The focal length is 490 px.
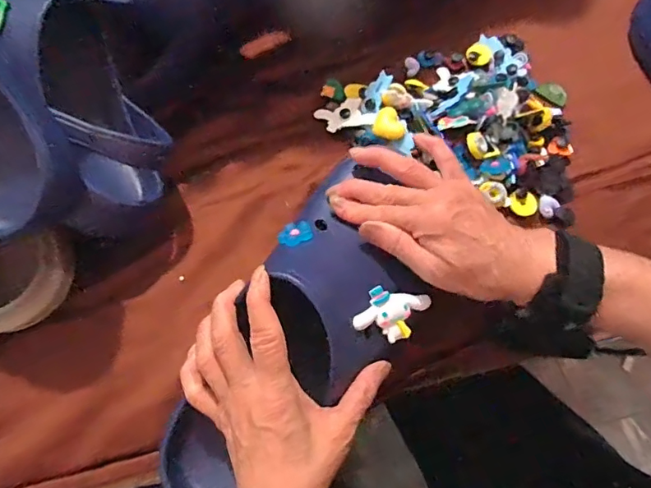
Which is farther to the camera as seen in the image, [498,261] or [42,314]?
[42,314]

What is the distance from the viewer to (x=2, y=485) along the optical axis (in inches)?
15.73

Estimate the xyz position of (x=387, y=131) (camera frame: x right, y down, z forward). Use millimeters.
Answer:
(56, -101, 443)

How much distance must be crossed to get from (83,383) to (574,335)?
411 millimetres

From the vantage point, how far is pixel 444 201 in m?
0.332

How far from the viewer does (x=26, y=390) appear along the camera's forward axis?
42.2 cm

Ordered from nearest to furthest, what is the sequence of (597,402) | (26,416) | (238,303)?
(238,303) → (26,416) → (597,402)

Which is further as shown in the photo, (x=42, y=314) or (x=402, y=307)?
(x=42, y=314)

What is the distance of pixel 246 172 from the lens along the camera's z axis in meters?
0.463

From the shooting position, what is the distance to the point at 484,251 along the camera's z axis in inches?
12.94

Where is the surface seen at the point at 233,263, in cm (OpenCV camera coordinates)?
(-8.5, 1.8, 44.9)

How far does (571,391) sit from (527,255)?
78.2 centimetres

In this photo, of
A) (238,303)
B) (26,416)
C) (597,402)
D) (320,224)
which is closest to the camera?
(238,303)

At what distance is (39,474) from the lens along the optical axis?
0.409 m

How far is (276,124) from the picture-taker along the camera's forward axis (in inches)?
18.88

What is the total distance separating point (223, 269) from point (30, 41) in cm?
23.1

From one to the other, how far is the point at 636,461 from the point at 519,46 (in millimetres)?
822

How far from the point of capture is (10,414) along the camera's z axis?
0.414 meters

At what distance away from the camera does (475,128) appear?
1.468 feet

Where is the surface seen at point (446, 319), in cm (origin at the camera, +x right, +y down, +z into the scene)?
(9.6, 6.0, 39.4)

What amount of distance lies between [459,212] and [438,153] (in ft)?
0.247

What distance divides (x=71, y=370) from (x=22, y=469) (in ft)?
0.282

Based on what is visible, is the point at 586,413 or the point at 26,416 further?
the point at 586,413
